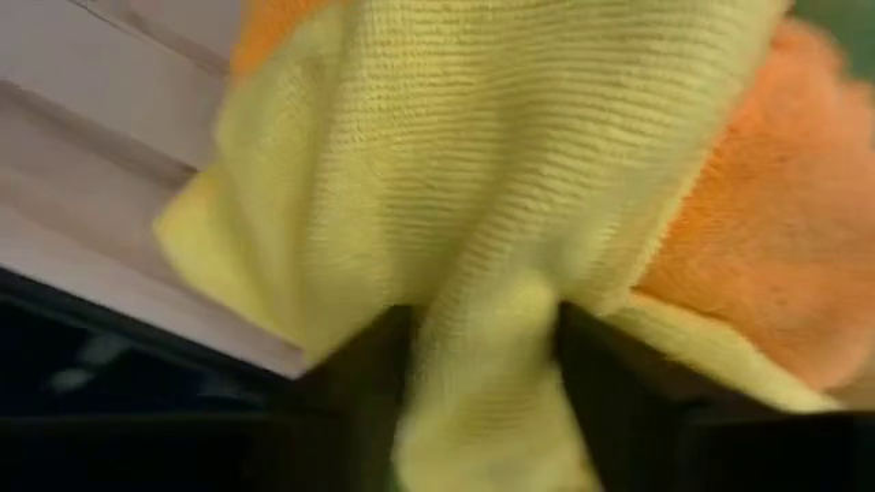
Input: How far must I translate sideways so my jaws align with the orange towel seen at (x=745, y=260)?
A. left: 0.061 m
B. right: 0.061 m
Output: B
